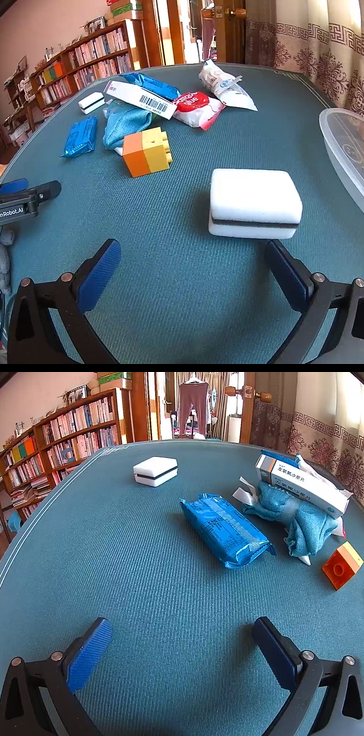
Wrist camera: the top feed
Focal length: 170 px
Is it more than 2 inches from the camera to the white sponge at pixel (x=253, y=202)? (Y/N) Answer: Y.
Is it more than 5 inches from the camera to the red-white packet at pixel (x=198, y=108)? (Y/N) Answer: Y.
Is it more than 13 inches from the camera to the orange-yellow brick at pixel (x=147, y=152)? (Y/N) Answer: N.
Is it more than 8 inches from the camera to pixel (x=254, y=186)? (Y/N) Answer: N.
